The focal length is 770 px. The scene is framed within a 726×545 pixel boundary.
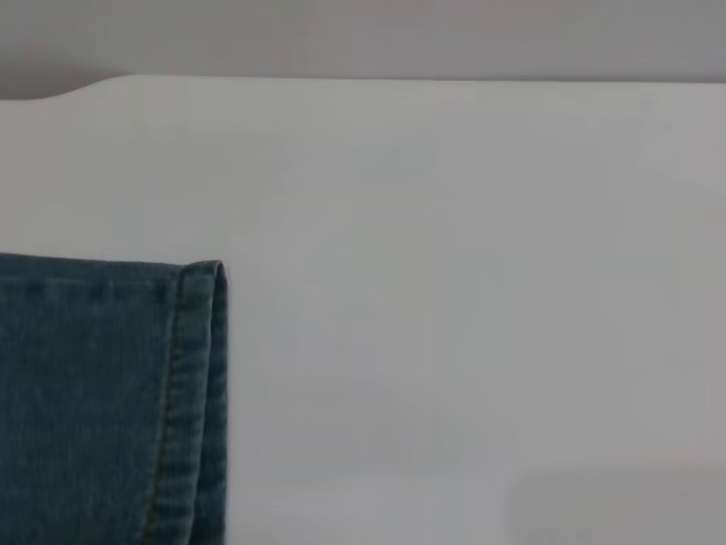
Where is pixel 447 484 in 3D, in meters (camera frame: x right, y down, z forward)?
(0.033, 0.082, 0.303)

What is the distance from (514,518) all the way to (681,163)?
8.78 inches

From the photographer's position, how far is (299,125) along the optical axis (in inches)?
16.73

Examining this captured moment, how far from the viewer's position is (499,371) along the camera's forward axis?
0.334 metres

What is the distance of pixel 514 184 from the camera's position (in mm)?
403

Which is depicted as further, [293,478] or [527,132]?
[527,132]

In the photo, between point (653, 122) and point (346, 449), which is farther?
point (653, 122)

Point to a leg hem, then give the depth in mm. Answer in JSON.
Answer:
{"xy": [185, 405], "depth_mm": 318}

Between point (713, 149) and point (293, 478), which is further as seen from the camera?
point (713, 149)

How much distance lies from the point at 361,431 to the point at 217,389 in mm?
62

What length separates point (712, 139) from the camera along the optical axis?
0.428 metres

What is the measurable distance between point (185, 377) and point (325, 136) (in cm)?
16.0

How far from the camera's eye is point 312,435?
0.313 meters

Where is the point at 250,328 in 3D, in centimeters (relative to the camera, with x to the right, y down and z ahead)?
(-5.0, 2.5, 34.4)

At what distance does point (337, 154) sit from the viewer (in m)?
0.412

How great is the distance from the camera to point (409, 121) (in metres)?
0.430

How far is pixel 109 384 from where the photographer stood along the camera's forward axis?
32.4 centimetres
